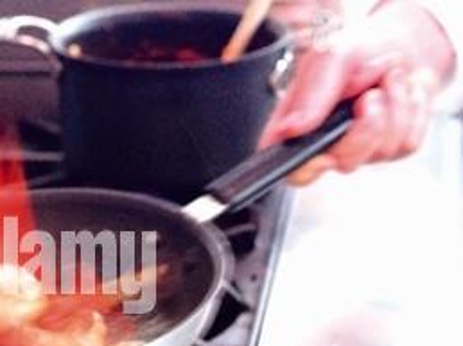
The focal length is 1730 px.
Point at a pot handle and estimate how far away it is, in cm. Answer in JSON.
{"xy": [268, 167], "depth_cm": 117.5}
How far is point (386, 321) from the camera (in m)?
1.144
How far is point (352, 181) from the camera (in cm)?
134.2
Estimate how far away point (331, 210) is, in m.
1.302
